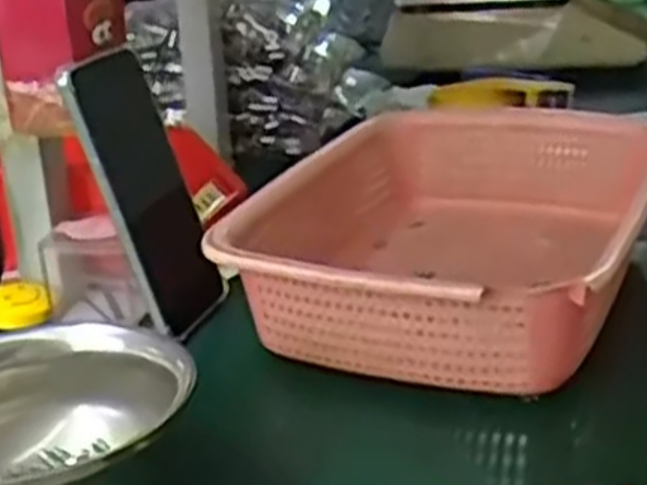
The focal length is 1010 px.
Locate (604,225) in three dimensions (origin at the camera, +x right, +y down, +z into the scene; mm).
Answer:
(197, -12, 707)

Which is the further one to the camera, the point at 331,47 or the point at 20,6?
the point at 331,47

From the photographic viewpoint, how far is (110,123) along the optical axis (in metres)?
0.574

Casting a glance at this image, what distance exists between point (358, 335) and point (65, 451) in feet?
0.497

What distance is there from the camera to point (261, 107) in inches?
36.04

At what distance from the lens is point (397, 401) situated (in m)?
0.515

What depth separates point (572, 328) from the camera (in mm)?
468

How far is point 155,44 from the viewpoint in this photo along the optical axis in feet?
2.968

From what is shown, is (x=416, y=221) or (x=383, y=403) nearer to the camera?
(x=383, y=403)

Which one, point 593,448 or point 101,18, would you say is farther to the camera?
point 101,18

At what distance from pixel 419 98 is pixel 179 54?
264 mm

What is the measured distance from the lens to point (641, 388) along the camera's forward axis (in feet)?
1.640

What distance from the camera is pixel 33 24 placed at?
1.837 ft

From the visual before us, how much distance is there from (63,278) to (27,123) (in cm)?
11.8

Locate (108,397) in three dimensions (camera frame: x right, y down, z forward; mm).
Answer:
(-94, 68, 442)

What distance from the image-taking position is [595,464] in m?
0.472

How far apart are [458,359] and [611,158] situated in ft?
0.856

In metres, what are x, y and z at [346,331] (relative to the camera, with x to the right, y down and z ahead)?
(0.011, 0.045, 0.507)

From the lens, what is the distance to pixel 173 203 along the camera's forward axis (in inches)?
24.12

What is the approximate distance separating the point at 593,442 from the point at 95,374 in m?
0.234

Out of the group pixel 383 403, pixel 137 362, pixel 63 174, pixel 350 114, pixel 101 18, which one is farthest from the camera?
pixel 350 114

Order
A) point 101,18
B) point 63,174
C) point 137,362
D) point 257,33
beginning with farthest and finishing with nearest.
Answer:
point 257,33 → point 63,174 → point 101,18 → point 137,362

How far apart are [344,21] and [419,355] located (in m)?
1.219
